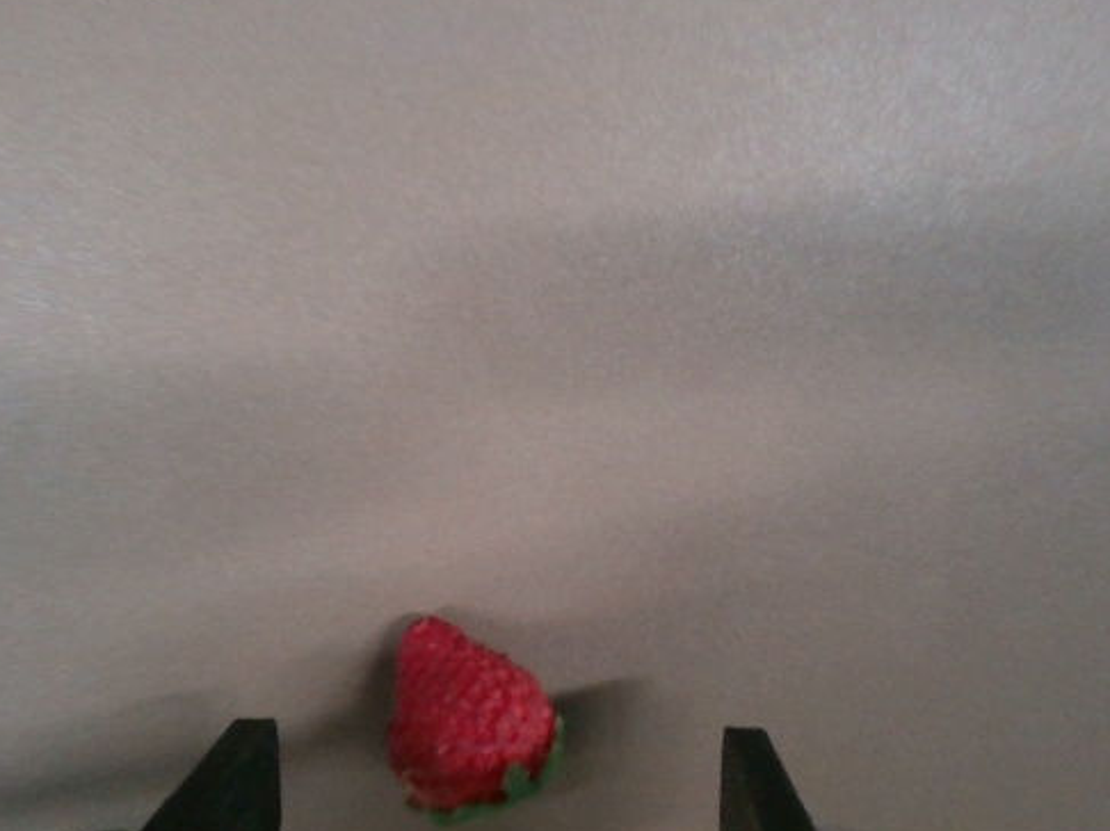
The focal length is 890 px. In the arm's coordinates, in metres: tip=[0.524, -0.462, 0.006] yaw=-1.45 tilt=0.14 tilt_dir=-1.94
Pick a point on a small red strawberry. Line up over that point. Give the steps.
Small red strawberry: pixel (473, 727)
Where the gripper would land: (499, 787)
Gap right in the image ≈ -0.005 m
Gap up in the image ≈ 0.019 m
Image right, in the arm's axes = (cos(yaw), sin(yaw)) = (cos(-1.45), sin(-1.45)) = (0.121, -0.993)
Image up, in the arm's axes = (-sin(yaw), cos(yaw)) = (0.993, 0.121)
Move = gap right × image right + gap up × image up = -0.005 × (0.121, -0.993) + 0.019 × (0.993, 0.121) = (0.018, 0.007) m
Goal = tip + move = (0.524, -0.462) + (0.018, 0.007) = (0.542, -0.455) m
Distance to move = √(0.018² + 0.007²) = 0.019 m
Lined up already (within 0.02 m)? 0.019 < 0.02, so yes
